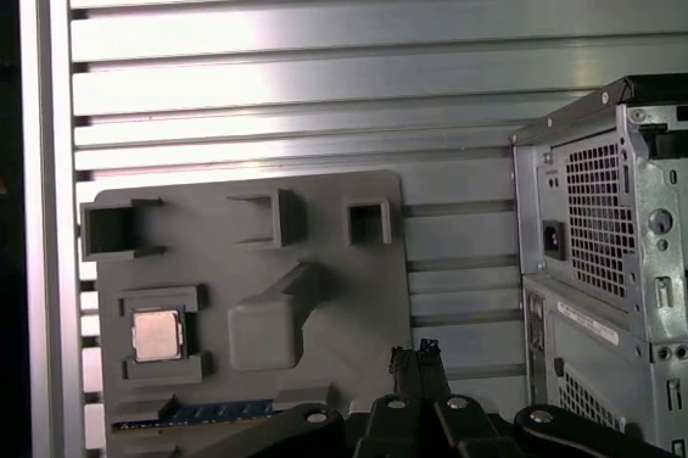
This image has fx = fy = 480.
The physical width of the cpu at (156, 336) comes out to 1.4 inches.
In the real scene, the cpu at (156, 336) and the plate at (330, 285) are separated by 4.8 inches, point to point.
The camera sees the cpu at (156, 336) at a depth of 12.9 inches.
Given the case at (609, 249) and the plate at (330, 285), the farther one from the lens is the plate.
